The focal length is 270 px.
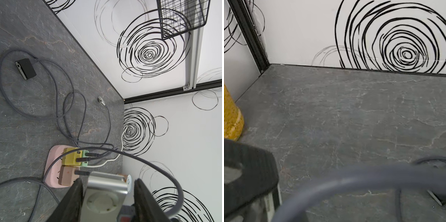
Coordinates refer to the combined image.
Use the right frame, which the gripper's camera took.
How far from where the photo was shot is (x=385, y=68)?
2.164 ft

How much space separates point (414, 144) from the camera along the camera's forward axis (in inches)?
18.41

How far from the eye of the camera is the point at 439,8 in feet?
1.739

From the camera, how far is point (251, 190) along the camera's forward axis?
10.6cm

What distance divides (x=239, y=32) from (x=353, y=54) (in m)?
0.347

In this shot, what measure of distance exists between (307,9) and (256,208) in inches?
24.95

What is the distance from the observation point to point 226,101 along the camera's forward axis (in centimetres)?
53.2

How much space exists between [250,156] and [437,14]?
20.40 inches

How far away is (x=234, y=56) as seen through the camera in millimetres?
743

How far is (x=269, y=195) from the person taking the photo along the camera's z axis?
0.112 meters

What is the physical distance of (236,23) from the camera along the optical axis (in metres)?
0.731

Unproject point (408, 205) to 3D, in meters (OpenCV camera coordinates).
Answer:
(0.088, 0.109, 0.401)

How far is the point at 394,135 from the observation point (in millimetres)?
489

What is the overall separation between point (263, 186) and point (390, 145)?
0.383 metres

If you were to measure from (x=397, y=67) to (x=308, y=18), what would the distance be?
0.796 feet

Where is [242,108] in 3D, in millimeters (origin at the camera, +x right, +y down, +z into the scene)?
(-239, -5, 657)

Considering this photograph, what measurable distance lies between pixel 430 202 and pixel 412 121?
0.454ft

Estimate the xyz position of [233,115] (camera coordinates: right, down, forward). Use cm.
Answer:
(-22.0, 1.1, 55.3)
